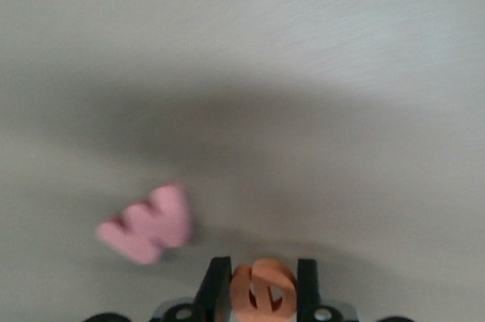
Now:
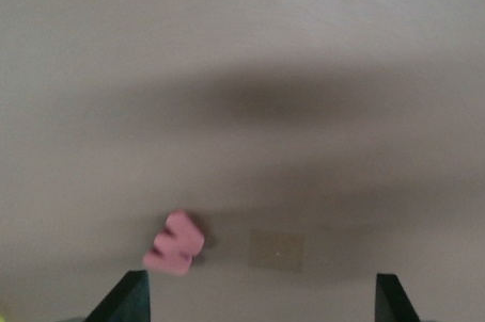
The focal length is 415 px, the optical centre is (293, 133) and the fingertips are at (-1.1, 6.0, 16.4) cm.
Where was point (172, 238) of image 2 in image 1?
[153, 214]
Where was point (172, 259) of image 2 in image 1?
[139, 242]
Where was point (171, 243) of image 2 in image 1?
[148, 221]
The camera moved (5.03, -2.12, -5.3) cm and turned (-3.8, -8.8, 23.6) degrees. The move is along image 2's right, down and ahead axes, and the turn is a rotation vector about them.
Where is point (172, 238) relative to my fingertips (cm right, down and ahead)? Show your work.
In image 1: (153, 214)
Lens distortion: small
Corrected for the turn = (153, 214) rotated by (3.8, 8.8, -23.6) degrees = (257, 219)
Disparity in x = 257 − 172 = 85 px
Pixels from centre = 257 − 293 = -36 px
Depth = (focal length × move right − pixels from centre × move ahead) ÷ disparity = (415 × 5.03 − (-36) × (-5.3)) ÷ 85 = (2087.45 − 190.8) ÷ 85 = 1896.65 ÷ 85 = 22.3 cm
Right of the camera = (x − centre x) × depth ÷ focal length = (172 − 293) × 22.3 ÷ 415 = -6.5 cm
Down from the camera = (y − centre y) × depth ÷ focal length = (238 − 133) × 22.3 ÷ 415 = 5.6 cm
From the fingertips = (right, down, depth) − fingertips = (-6.5, 5.6, 22.3) − (-1.1, 6.0, 16.4) = (-5.4, -0.4, 5.9) cm
Between the fingers? no
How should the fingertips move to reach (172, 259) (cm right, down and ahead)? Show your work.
In image 1: (139, 242)
Lens distortion: small
Corrected for the turn = (139, 242) rotated by (3.8, 8.8, -23.6) degrees = (256, 247)
Disparity in x = 256 − 172 = 84 px
Pixels from centre = 256 − 293 = -37 px
Depth = (focal length × move right − pixels from centre × move ahead) ÷ disparity = (415 × 5.03 − (-37) × (-5.3)) ÷ 84 = (2087.45 − 196.1) ÷ 84 = 1891.35 ÷ 84 = 22.5 cm
Right of the camera = (x − centre x) × depth ÷ focal length = (172 − 293) × 22.5 ÷ 415 = -6.6 cm
Down from the camera = (y − centre y) × depth ÷ focal length = (259 − 133) × 22.5 ÷ 415 = 6.8 cm
From the fingertips = (right, down, depth) − fingertips = (-6.6, 6.8, 22.5) − (-1.1, 6.0, 16.4) = (-5.5, 0.8, 6.1) cm
Between the fingers? no
